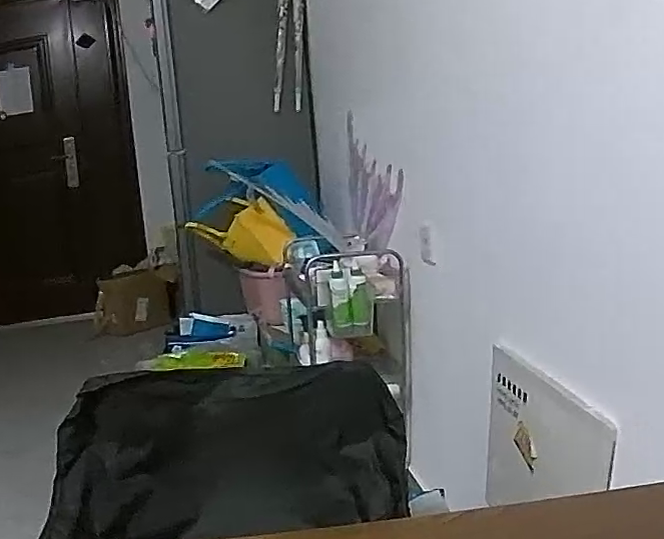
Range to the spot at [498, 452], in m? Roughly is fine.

Looks like 1.33 m.

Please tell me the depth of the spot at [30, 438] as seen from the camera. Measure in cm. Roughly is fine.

That's 259 cm.

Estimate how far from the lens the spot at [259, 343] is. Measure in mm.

Roughly 2492 mm from the viewpoint.

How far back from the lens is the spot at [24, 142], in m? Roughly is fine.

4.28 m, roughly.

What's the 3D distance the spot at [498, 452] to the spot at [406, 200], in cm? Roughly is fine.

Best guess: 75 cm.

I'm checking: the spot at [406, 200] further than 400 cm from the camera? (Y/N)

N

